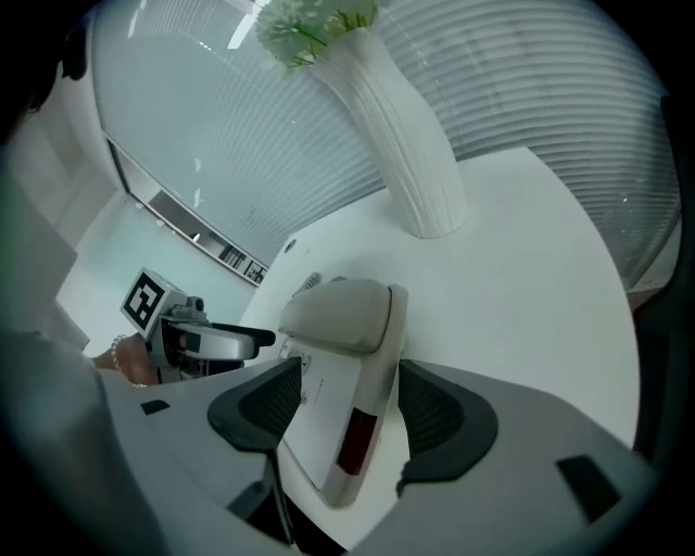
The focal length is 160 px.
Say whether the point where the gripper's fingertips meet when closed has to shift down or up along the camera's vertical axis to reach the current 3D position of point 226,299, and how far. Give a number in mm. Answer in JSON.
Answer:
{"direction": "down", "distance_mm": 191}

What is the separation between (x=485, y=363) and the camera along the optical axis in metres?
0.09

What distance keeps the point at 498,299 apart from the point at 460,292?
0.04 meters

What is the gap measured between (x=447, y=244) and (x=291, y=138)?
1.491ft

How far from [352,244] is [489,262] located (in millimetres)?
222

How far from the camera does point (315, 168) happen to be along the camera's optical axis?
40.8 centimetres

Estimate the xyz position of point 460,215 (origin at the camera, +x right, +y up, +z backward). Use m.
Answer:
(0.134, 0.073, -0.165)

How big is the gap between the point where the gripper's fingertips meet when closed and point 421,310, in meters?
0.10

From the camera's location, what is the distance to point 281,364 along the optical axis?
90mm

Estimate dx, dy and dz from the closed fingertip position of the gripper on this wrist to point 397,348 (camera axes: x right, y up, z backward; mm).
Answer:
(39, 7, 8)

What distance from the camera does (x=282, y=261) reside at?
55.5cm

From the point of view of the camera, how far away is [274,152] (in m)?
0.38

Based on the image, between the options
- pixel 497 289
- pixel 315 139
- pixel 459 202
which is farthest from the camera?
pixel 315 139

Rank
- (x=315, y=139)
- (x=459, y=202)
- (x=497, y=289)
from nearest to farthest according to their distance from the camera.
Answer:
(x=497, y=289)
(x=459, y=202)
(x=315, y=139)

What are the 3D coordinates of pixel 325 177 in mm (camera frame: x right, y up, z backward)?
(-65, 285, -426)

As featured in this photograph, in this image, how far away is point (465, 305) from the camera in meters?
0.13

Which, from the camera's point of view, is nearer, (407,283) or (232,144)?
(407,283)

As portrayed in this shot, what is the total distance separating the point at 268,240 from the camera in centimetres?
77.3

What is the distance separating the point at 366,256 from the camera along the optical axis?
258 millimetres

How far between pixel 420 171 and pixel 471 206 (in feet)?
0.31

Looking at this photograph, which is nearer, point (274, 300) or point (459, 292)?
point (459, 292)

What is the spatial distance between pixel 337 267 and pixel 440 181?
21.1cm

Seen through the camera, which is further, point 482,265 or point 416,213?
point 416,213

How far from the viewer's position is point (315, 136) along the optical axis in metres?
0.33

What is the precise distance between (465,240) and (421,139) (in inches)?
4.49

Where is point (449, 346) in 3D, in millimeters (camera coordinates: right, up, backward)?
(85, -59, -119)

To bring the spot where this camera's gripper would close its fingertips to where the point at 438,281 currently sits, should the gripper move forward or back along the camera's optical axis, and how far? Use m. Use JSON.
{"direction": "forward", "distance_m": 0.051}
